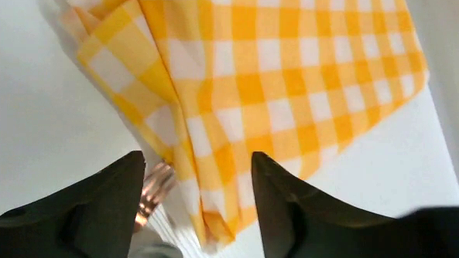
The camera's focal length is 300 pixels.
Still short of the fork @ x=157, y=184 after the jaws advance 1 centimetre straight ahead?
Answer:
yes
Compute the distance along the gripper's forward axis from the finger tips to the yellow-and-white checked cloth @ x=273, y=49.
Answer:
12.7 centimetres from the fingertips.
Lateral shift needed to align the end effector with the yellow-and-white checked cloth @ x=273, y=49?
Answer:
5.7 centimetres right.
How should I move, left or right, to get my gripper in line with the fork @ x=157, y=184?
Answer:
left
